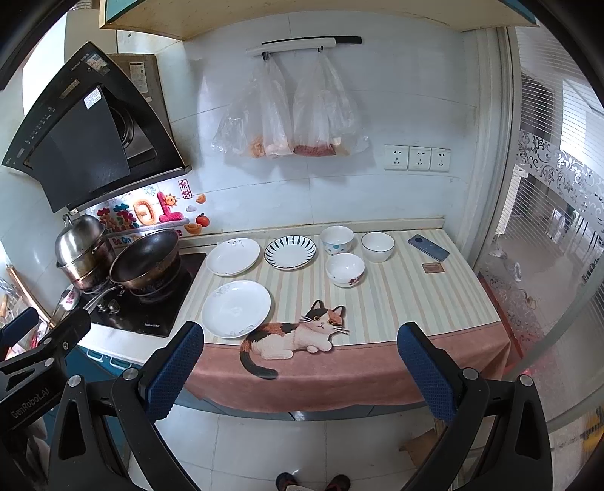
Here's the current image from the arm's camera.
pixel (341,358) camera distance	19.7 inches.
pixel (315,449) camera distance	33.5 inches.
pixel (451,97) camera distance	20.0 inches.
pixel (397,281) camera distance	26.0 inches.
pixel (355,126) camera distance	22.3 inches.
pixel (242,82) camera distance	21.2 inches.
